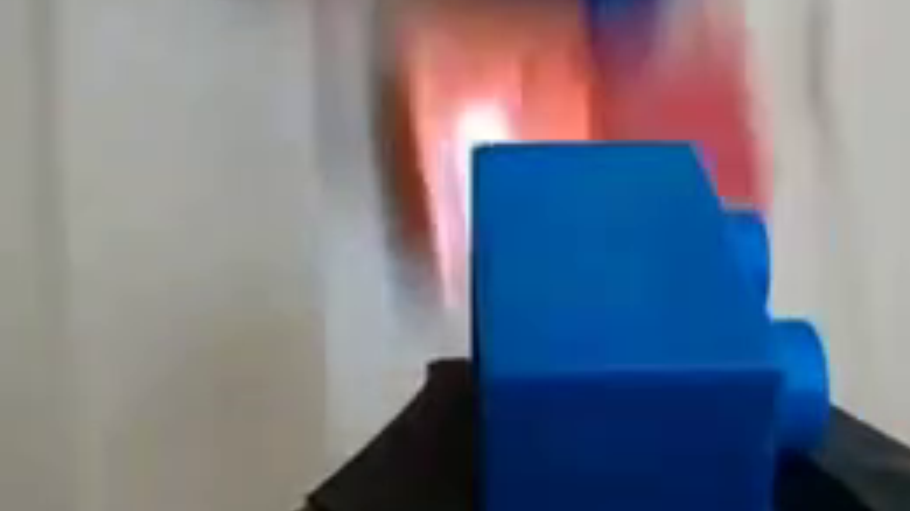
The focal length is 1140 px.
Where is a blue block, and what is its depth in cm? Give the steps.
Position in the image: (645, 379)
Edges: (483, 492), (770, 488)
Size in pixels = sqrt((770 - 483)^2 + (492 - 488)^2) = 287 px
Physical size ≈ 2.0 cm
Distance from the camera = focal length * physical size / size in pixels = 1140 * 2.0 / 287 = 7.9 cm
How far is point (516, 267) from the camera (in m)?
0.084
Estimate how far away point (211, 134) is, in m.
0.201
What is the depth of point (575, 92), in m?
0.197
